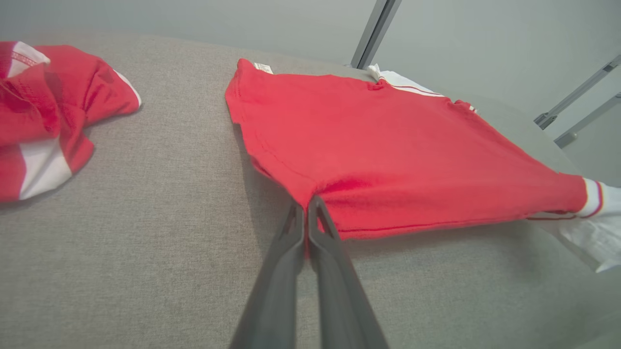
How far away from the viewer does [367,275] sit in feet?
0.729

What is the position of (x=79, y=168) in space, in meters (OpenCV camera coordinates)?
(-0.201, -0.015, 0.198)

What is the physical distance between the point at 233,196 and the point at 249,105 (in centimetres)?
12.5

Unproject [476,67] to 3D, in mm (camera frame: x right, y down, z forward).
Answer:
(583, -419, 817)

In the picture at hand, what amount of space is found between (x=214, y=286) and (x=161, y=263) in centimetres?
4.5

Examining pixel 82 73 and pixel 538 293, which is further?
pixel 538 293

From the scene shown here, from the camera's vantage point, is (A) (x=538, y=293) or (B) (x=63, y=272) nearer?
(B) (x=63, y=272)

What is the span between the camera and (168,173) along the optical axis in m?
0.219

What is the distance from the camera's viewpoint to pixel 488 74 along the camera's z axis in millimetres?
849

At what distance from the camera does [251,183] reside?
0.235 metres

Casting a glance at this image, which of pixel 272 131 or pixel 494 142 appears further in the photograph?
pixel 494 142

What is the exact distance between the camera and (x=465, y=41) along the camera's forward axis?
73.3 centimetres

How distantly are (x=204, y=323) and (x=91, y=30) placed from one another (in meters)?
0.449

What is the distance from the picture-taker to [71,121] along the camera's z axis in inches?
7.97

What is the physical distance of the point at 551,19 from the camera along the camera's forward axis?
0.698m

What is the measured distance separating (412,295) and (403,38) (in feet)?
2.464

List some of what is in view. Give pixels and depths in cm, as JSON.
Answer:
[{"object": "garment", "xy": [388, 150], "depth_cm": 28.3}]

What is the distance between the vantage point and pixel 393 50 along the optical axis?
2.404ft
